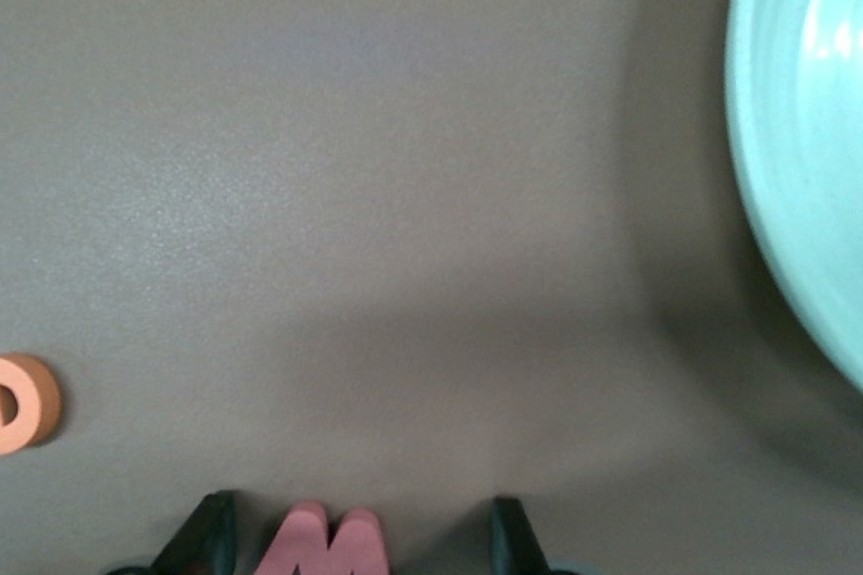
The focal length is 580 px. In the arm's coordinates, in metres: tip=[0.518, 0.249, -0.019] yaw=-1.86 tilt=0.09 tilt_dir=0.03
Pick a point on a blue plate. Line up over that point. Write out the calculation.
Blue plate: at (805, 9)
Spot straight below the gripper: (367, 521)
Error right in the image ≈ 0.104 m
Error up in the image ≈ 0.128 m
Image right, in the arm's axes = (cos(yaw), sin(yaw)) = (cos(-1.86), sin(-1.86)) = (-0.285, -0.958)
Image up, in the arm's axes = (-sin(yaw), cos(yaw)) = (0.958, -0.285)
Move = error right * image right + error up * image up = 0.104 * (-0.285, -0.958) + 0.128 * (0.958, -0.285) = (0.093, -0.136) m
Target = tip + move = (0.518, 0.249) + (0.093, -0.136) = (0.611, 0.113) m
Distance to move = sqrt(0.093^2 + (-0.136)^2) = 0.165 m
Lined up before the move (within 0.02 m)? 0.165 >= 0.02, so no
